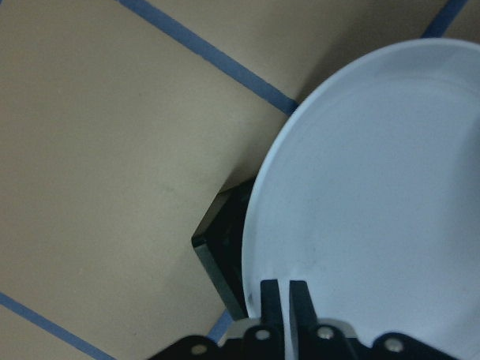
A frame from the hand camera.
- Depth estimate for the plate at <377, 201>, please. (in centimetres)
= 19.4
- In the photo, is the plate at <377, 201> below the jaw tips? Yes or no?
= no
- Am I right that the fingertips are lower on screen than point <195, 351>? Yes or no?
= no
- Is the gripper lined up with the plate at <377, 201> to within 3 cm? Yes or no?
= no
